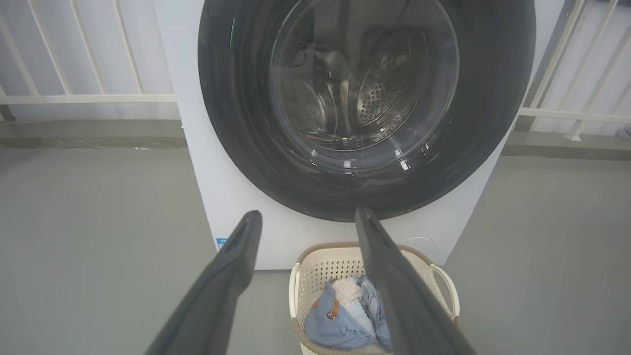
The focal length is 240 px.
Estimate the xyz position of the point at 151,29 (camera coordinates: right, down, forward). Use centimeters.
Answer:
(-74.2, -73.8, 106.1)

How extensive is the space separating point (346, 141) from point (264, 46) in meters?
0.222

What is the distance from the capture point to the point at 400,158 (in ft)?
1.525

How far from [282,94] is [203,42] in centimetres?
13.5

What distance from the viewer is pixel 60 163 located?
1.078m

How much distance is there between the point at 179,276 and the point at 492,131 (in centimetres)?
75.0

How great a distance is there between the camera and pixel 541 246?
29.94 inches

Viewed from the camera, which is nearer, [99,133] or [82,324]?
[82,324]

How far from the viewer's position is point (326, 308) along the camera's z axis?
519 millimetres

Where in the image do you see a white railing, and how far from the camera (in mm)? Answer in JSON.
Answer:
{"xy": [84, 99], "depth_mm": 1172}

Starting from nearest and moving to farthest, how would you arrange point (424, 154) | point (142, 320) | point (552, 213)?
point (424, 154), point (142, 320), point (552, 213)

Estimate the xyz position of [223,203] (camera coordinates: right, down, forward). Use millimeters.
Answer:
(-189, 25, 498)

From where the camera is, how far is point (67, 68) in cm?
109.4

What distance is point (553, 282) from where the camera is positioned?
645 millimetres

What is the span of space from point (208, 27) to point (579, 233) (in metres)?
1.243

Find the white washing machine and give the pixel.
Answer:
[236,216]

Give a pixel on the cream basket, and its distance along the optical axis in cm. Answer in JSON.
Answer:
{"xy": [325, 262], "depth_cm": 56.0}

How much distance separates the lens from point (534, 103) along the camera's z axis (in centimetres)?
136.3

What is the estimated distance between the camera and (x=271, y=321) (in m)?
0.538

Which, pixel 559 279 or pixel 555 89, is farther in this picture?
pixel 555 89
